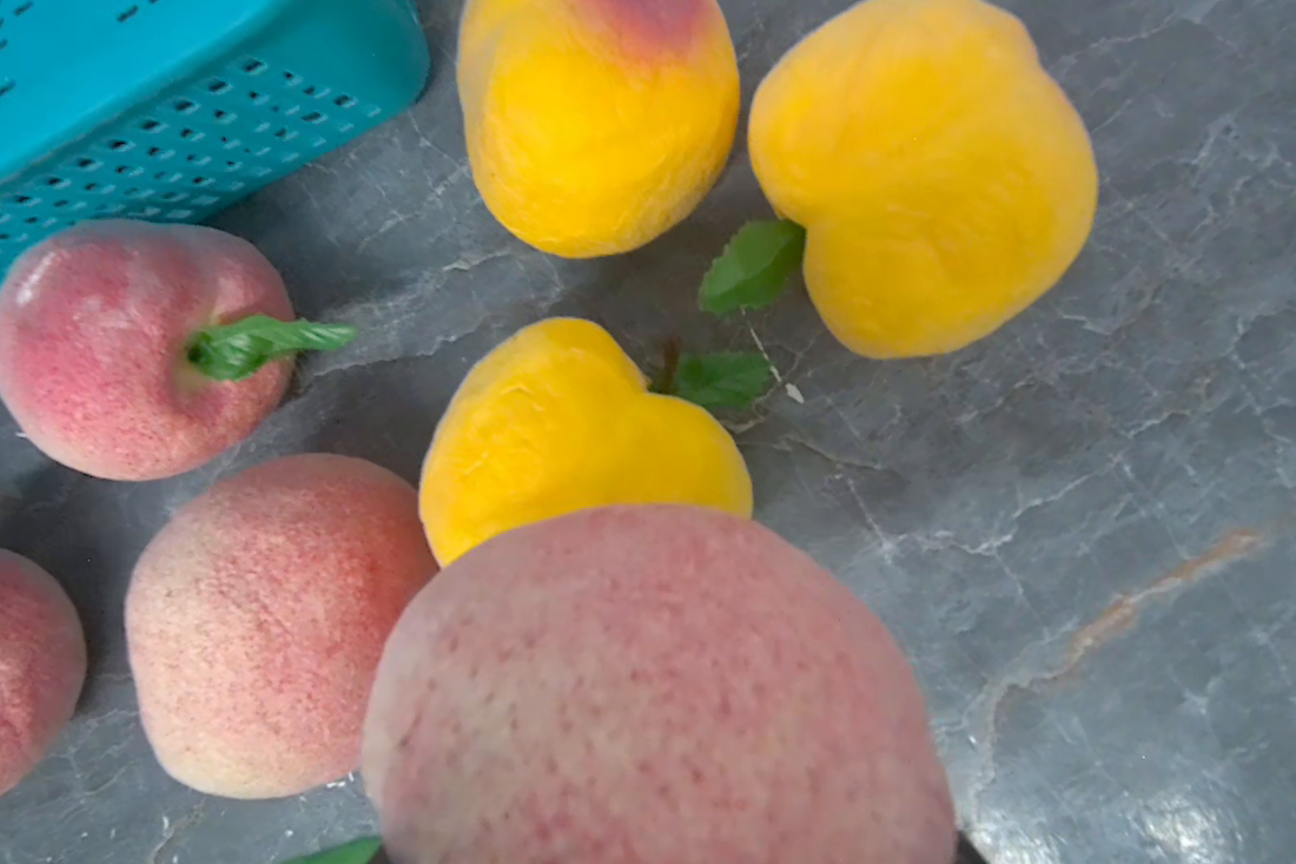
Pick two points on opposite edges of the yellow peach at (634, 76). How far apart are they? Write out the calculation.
Real span ~ 6.6 cm
Opposite edges: (462, 102), (736, 62)
Apparent span = sqrt((736 - 462)**2 + (102 - 62)**2) = 277 px
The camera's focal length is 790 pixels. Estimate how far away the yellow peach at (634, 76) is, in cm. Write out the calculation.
Distance from the camera = focal length * real span / apparent span = 790 * 6.6 / 277 = 18.8 cm
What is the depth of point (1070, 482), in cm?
20.6
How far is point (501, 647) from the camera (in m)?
0.082
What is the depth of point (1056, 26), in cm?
22.2
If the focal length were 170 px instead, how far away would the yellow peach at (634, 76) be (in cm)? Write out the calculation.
Distance from the camera = focal length * real span / apparent span = 170 * 6.6 / 277 = 4.1 cm
